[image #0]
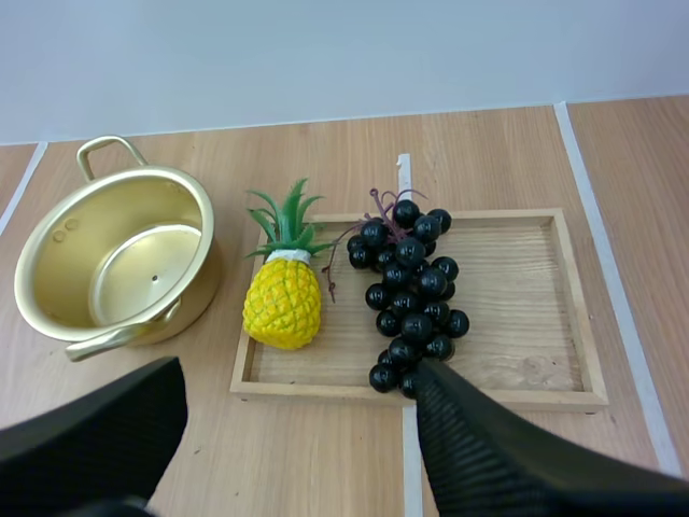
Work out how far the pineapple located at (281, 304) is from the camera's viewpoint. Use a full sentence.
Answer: In this image, the depth of the pineapple located at (281, 304) is roughly 29.1 cm.
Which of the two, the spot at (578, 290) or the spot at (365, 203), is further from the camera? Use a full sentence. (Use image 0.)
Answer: Comparing how far the spot at (578, 290) and the spot at (365, 203) are from the camera, the farther is the spot at (365, 203).
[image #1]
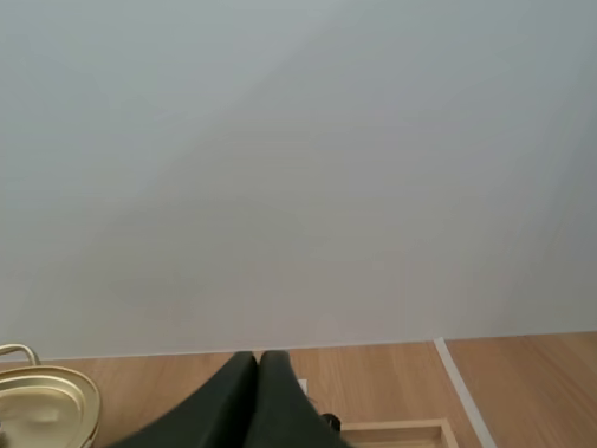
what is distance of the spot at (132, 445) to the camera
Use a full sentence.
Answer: From where the picture was taken, the spot at (132, 445) is about 6.4 cm away.
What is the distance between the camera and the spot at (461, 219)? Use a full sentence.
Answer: Relative to the camera, the spot at (461, 219) sits at a depth of 48.5 cm.
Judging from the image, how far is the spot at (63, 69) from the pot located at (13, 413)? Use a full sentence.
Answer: A straight line from the spot at (63, 69) to the pot located at (13, 413) would be 30.3 cm long.
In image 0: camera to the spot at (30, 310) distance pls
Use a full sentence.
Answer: From the lens, the spot at (30, 310) is about 31.2 cm away.
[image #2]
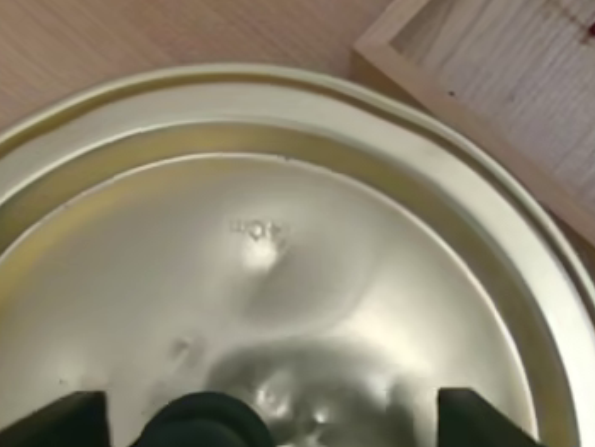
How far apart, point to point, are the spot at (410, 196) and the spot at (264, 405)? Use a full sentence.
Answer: Measured in 3D, the distance from the spot at (410, 196) to the spot at (264, 405) is 5.4 cm.
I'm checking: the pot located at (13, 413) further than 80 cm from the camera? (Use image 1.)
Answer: nope
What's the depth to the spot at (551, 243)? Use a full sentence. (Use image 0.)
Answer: The z-distance from the camera to the spot at (551, 243) is 34.8 cm.
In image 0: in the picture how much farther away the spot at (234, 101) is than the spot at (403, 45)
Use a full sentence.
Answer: Seen from the camera, the spot at (234, 101) lies further off than the spot at (403, 45) by about 6.6 cm.
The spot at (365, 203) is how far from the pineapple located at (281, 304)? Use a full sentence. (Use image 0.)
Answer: The distance separating the pineapple located at (281, 304) and the spot at (365, 203) is roughly 15.9 cm.
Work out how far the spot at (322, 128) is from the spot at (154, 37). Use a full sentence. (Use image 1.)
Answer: Measured point to point, the spot at (322, 128) and the spot at (154, 37) are 17.3 cm apart.
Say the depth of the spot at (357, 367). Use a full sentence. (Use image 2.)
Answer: The distance between the lens and the spot at (357, 367) is 13.6 cm.
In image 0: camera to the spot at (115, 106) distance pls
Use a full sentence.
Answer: In camera coordinates, the spot at (115, 106) has a depth of 46.6 cm.
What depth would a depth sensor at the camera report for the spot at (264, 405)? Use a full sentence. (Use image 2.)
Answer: Seen from the camera, the spot at (264, 405) lies at a depth of 13.4 cm.
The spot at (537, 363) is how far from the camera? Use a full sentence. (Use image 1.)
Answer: The camera is separated from the spot at (537, 363) by 48.1 cm.
